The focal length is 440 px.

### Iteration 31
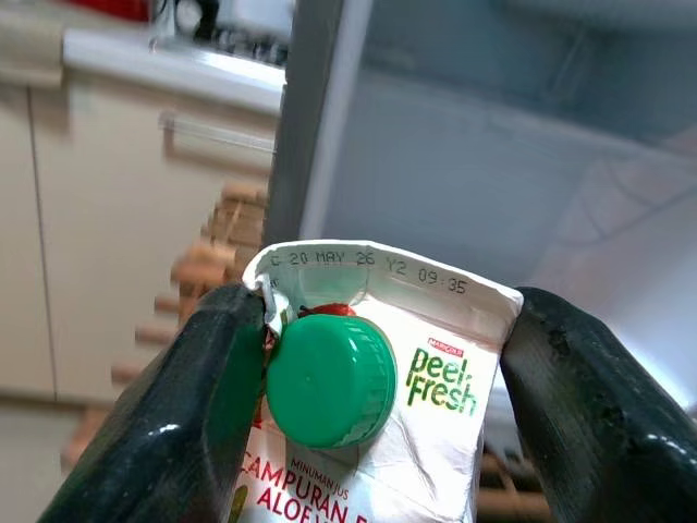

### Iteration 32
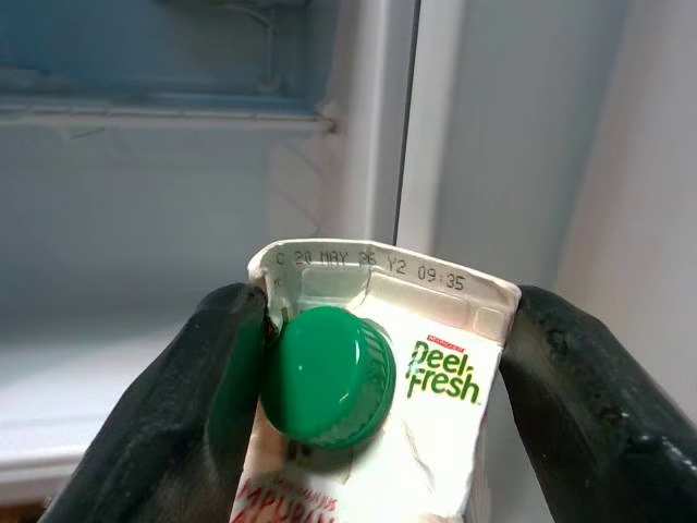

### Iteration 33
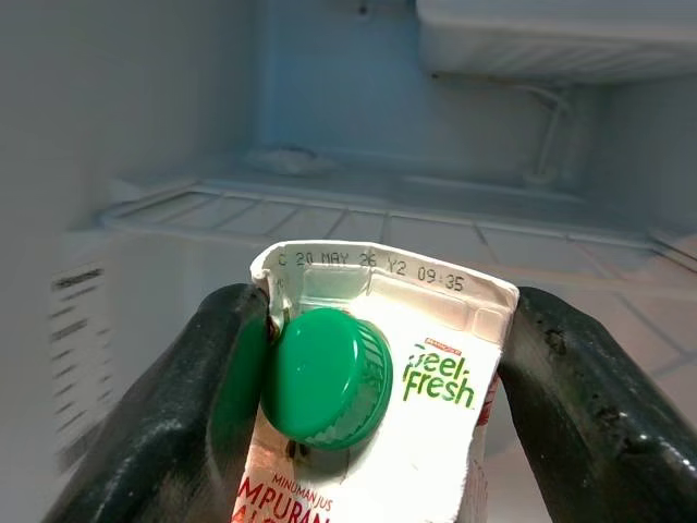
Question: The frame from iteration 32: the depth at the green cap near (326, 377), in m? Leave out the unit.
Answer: 0.085

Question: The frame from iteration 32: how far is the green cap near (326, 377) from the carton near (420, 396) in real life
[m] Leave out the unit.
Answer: 0.020

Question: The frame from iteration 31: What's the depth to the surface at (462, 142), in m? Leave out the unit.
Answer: 0.444

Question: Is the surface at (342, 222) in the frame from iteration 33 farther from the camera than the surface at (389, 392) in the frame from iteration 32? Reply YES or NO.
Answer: YES

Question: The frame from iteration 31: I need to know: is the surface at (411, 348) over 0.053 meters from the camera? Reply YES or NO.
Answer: YES

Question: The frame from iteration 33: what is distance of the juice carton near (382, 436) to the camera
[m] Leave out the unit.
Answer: 0.085

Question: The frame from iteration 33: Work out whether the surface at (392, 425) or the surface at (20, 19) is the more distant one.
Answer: surface at (20, 19)

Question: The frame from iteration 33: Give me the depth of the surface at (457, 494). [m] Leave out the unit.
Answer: 0.076

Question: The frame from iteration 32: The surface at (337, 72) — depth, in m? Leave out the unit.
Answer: 0.330

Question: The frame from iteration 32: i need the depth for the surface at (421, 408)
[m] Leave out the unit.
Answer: 0.089

